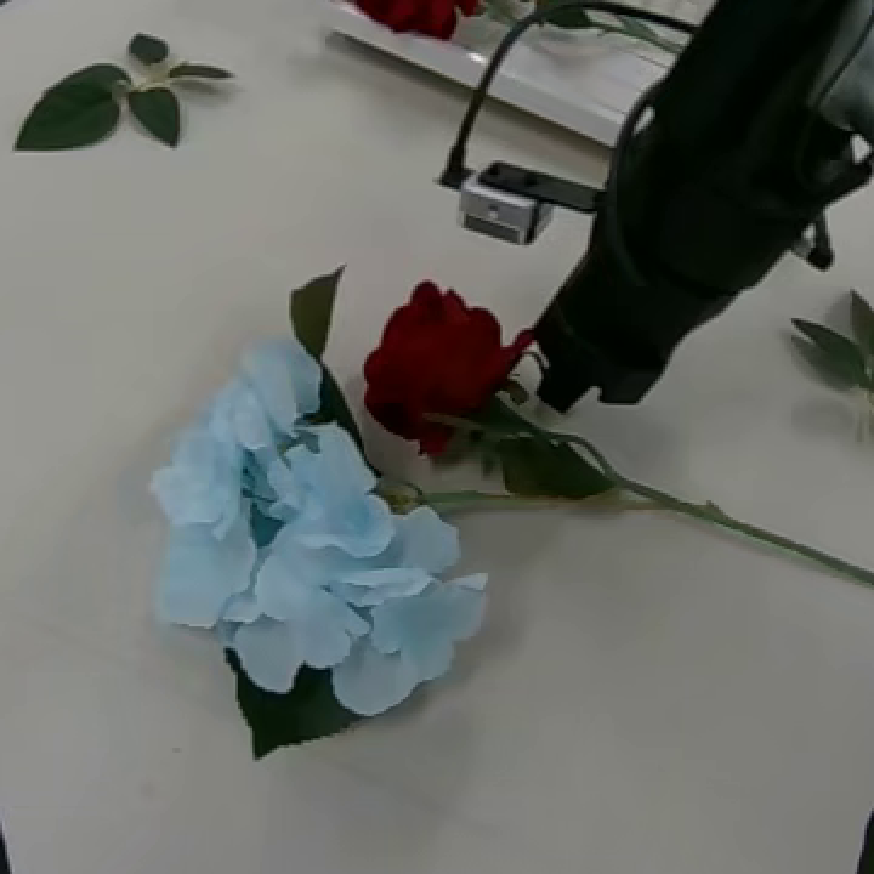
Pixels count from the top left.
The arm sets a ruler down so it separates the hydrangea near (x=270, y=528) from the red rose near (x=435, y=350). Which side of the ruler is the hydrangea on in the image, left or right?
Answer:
left
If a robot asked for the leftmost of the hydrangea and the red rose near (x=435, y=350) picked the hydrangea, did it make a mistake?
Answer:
no
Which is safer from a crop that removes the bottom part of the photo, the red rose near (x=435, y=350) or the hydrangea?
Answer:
the red rose
